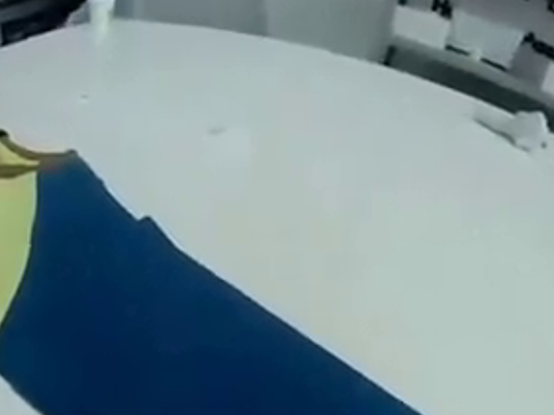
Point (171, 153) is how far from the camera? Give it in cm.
The camera is 38.3 centimetres from point (171, 153).
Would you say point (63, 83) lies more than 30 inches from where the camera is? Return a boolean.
false
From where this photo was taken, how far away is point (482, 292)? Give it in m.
Roughly 0.282 metres.
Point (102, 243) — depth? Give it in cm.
I'd say 25.6 centimetres.
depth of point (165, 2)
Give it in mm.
About 1123 millimetres from the camera.
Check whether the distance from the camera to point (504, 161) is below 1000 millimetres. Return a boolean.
true
